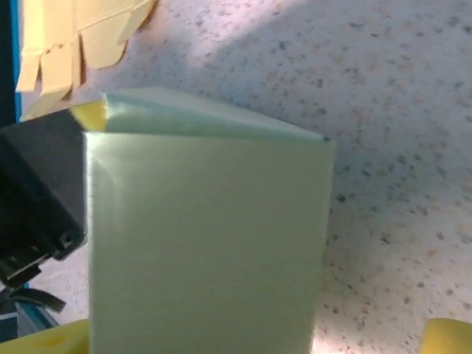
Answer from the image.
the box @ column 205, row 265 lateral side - Left.
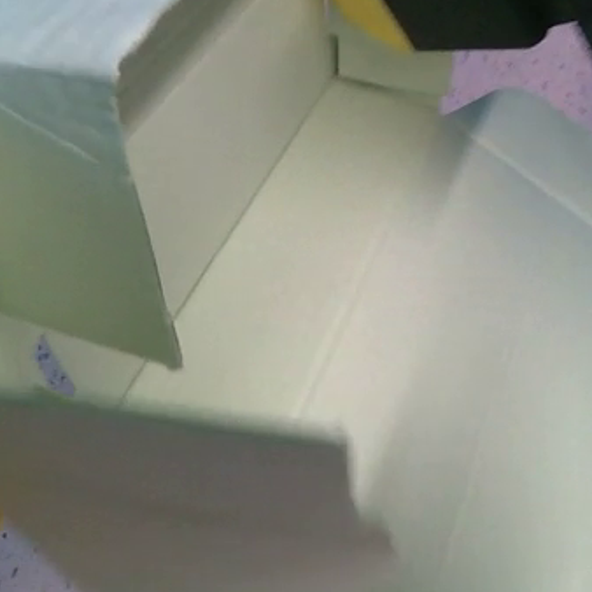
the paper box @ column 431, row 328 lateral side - Right.
